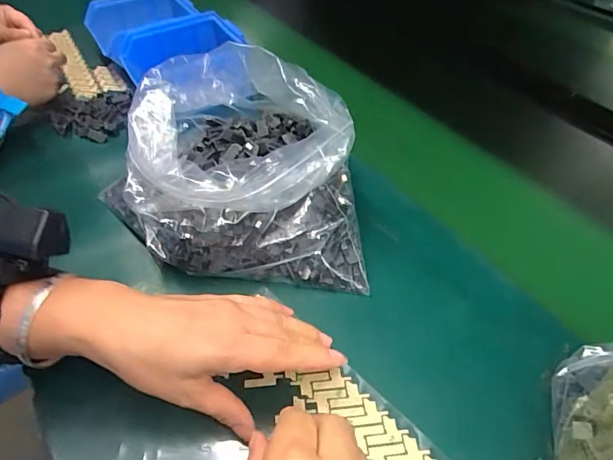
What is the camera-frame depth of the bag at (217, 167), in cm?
40.7
